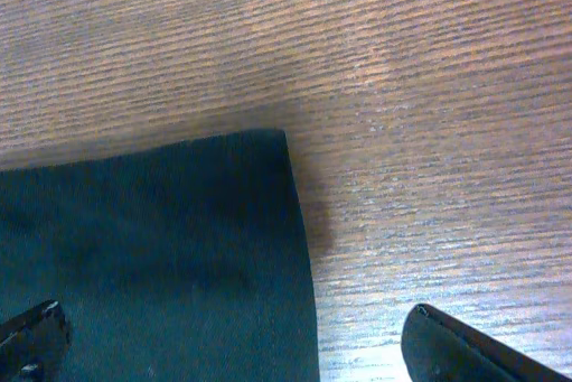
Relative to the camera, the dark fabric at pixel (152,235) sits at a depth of 13.9 cm.
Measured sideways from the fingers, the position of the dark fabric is 3.2 cm left.
